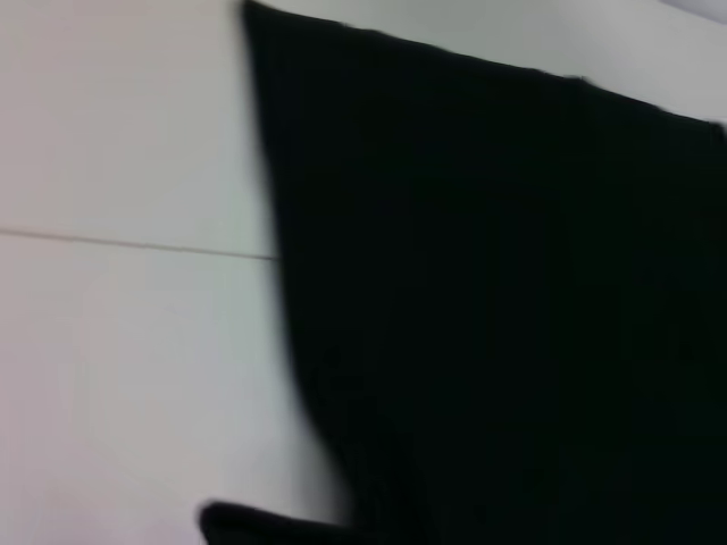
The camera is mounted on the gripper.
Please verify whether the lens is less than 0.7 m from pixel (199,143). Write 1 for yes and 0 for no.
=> 1
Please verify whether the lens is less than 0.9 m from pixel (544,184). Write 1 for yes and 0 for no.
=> 1
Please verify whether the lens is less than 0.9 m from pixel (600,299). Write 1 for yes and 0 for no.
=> 1
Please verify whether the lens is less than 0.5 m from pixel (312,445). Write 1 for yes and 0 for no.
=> 1
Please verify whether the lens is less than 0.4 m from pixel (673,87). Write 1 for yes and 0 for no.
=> 0
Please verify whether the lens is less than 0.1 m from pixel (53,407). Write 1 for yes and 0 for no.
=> 0
